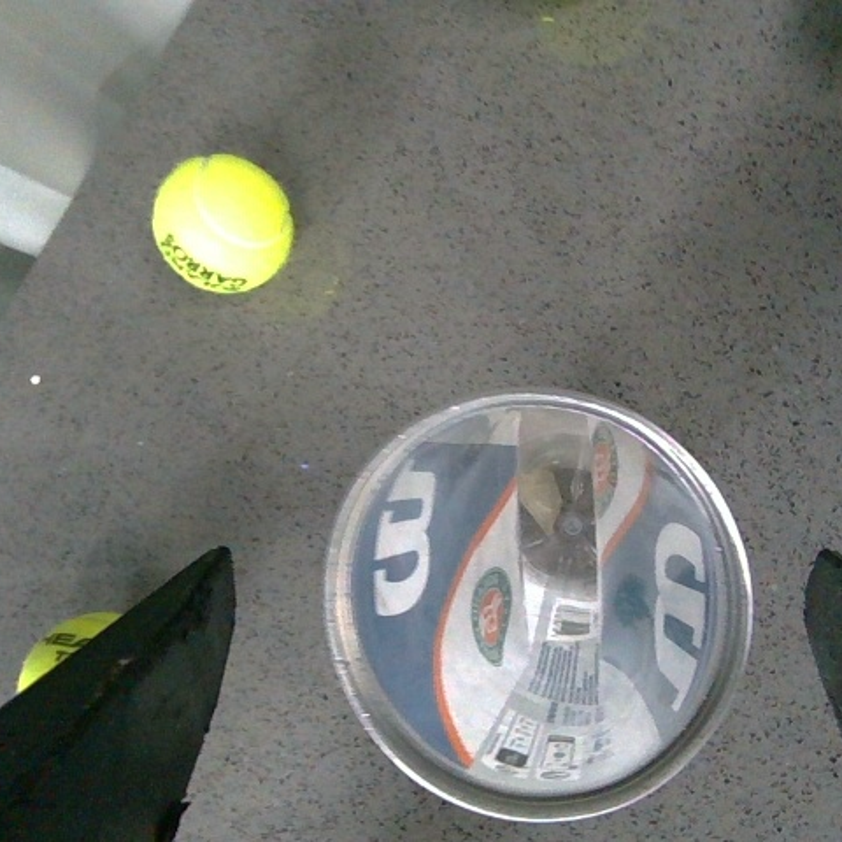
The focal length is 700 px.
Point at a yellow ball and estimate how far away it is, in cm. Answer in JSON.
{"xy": [221, 209], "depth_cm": 33.7}
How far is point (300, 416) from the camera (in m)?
0.38
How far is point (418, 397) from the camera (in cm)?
36.3
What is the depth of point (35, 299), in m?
0.44
